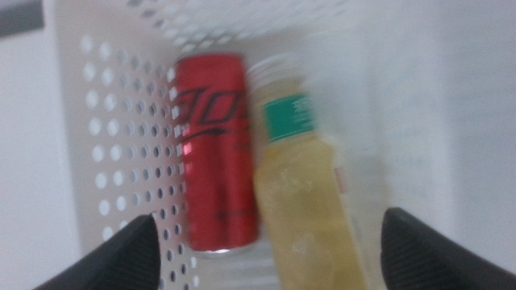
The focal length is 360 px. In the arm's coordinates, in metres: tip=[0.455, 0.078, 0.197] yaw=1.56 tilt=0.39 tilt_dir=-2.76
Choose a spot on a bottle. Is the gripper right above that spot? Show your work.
Bottle: at (296, 192)
Spot straight below the gripper: (294, 192)
Offset right in the image ≈ 0.001 m
Offset up in the image ≈ 0.001 m
Image right, in the arm's axes = (cos(yaw), sin(yaw)) = (cos(1.56), sin(1.56)) = (0.011, 1.000)
Image up, in the arm's axes = (-sin(yaw), cos(yaw)) = (-1.000, 0.011)
Move = offset right · image right + offset up · image up = 0.001 · (0.011, 1.000) + 0.001 · (-1.000, 0.011) = (-0.001, 0.001) m
Goal = tip + move = (0.455, 0.078) + (-0.001, 0.001) = (0.454, 0.079) m
Length of the move = √((-0.001)² + 0.001²) = 0.001 m
Lined up (within 0.02 m)? 0.001 < 0.02, so yes
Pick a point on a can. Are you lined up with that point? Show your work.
Can: at (210, 101)
Spot straight below the gripper: (294, 192)
Offset right in the image ≈ -0.060 m
Offset up in the image ≈ 0.063 m
Image right, in the arm's axes = (cos(yaw), sin(yaw)) = (cos(1.56), sin(1.56)) = (0.011, 1.000)
Image up, in the arm's axes = (-sin(yaw), cos(yaw)) = (-1.000, 0.011)
Move = offset right · image right + offset up · image up = -0.060 · (0.011, 1.000) + 0.063 · (-1.000, 0.011) = (-0.064, -0.059) m
Goal = tip + move = (0.455, 0.078) + (-0.064, -0.059) = (0.391, 0.019) m
Length of the move = √((-0.064)² + (-0.059)²) = 0.087 m
Lined up (within 0.02 m)? 0.087 ≥ 0.02, so no
